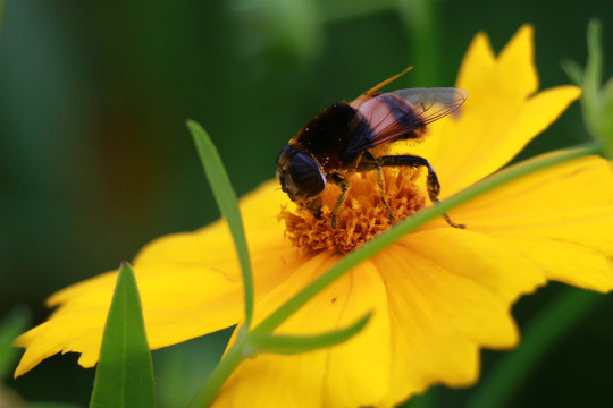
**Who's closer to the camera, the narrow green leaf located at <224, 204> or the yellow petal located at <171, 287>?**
the narrow green leaf

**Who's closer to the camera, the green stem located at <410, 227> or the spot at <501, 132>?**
the green stem located at <410, 227>

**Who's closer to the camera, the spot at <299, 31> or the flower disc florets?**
the flower disc florets

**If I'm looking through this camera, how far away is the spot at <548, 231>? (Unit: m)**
around 0.084 metres

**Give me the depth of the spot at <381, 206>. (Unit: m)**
around 0.091 metres

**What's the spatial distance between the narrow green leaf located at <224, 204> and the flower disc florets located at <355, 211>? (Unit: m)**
around 0.019 metres

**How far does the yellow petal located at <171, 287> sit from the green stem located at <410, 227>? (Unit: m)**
around 0.025 metres

